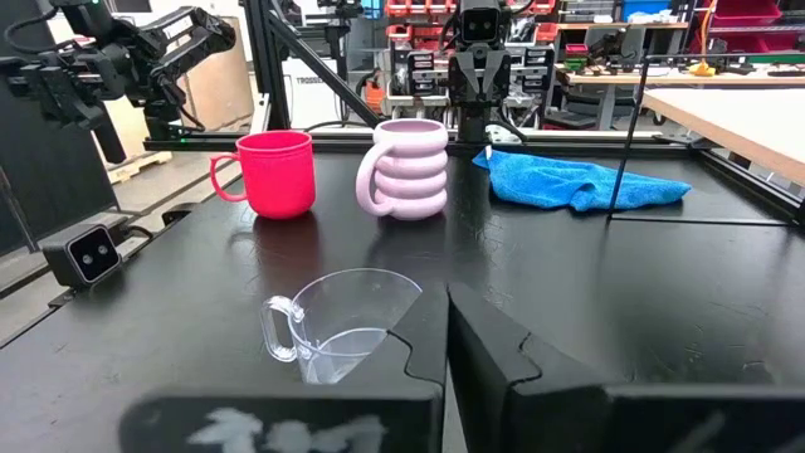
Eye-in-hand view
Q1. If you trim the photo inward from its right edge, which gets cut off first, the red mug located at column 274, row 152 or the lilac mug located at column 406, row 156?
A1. the lilac mug

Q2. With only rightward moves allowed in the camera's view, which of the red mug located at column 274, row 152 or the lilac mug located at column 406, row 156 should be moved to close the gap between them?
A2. the red mug

